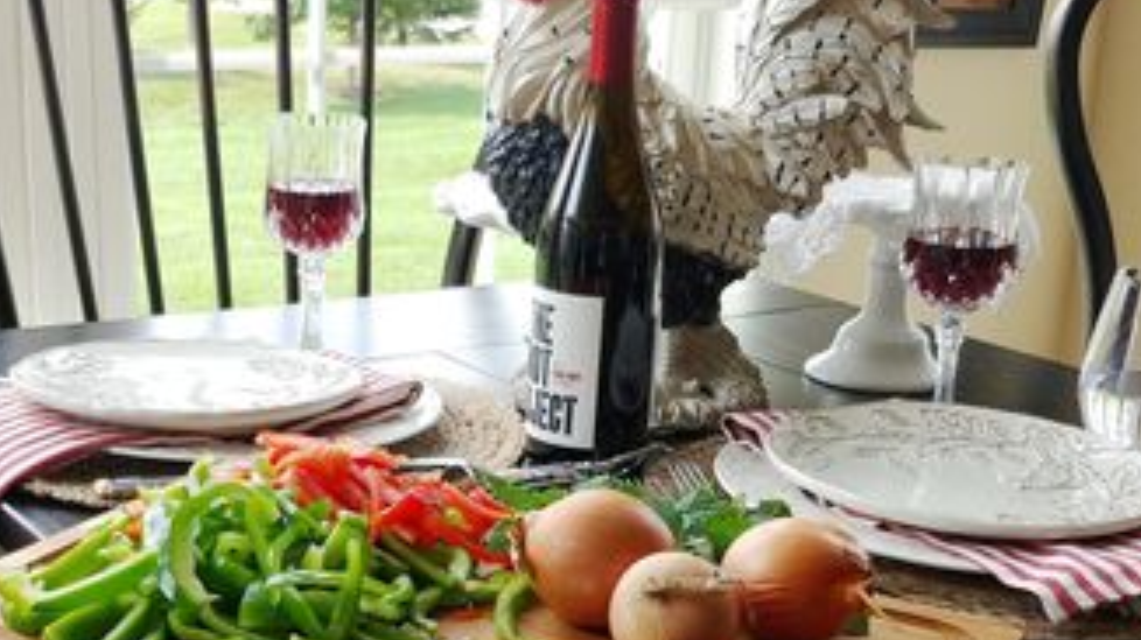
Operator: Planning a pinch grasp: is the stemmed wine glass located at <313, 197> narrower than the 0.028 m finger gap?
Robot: nope
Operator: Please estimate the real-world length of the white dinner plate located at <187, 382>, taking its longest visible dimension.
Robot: about 0.24 m
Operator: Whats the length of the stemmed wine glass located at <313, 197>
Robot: about 0.17 m
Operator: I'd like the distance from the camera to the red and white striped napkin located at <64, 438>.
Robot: about 1.82 m
